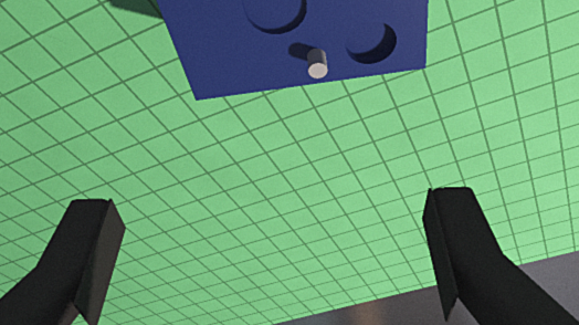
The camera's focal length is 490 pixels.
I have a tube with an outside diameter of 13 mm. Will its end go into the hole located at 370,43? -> yep
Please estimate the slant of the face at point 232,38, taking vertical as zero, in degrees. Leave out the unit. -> 90
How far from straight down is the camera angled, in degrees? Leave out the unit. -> 49
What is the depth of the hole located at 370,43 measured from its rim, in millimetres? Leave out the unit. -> 6
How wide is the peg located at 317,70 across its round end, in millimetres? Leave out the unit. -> 9
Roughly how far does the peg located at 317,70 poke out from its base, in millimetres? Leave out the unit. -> 12
